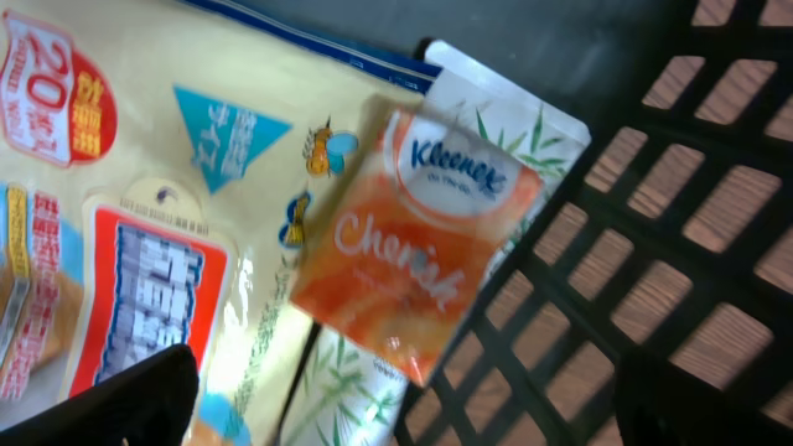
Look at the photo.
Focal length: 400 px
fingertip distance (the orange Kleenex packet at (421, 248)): 3.7 cm
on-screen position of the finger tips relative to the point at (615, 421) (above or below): above
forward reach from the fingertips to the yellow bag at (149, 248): 3.9 cm
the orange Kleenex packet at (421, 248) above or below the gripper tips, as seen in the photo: above
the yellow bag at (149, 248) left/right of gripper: left
